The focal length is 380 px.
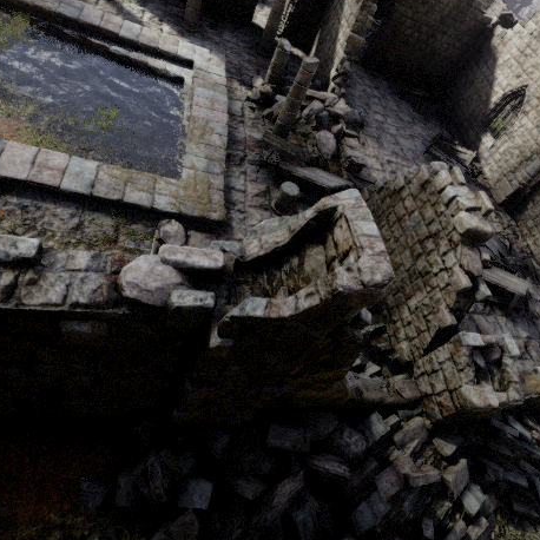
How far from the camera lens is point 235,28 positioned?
1870cm

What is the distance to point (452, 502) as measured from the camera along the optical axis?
7.72m

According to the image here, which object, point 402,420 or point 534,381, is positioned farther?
point 534,381

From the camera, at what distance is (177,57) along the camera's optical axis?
14.9 metres

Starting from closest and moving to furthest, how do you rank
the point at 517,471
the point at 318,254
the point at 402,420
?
the point at 318,254
the point at 402,420
the point at 517,471

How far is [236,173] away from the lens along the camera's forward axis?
12.5m

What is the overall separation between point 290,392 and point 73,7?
51.8 feet

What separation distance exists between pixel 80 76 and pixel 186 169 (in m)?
5.50

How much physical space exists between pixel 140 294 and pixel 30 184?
7.38 metres

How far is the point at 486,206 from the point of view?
8.17 m

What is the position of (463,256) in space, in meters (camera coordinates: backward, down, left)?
(-8.22, -0.32, -4.47)

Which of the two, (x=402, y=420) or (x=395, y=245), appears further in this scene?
(x=395, y=245)

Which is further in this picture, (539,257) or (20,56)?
(539,257)

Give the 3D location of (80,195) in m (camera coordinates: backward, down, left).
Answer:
(-9.72, -1.87, 4.57)

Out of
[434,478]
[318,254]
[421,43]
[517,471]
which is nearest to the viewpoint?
[318,254]

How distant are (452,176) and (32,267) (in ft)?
30.0

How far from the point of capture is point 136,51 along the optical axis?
582 inches

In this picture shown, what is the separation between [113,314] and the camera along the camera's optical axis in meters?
3.88

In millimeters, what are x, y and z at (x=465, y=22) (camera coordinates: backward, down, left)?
(-19455, -13980, -11046)

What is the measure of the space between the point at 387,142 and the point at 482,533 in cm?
1505

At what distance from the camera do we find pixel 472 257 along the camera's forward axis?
8154 mm

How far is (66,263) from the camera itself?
402 centimetres

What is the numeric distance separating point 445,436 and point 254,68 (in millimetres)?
16184
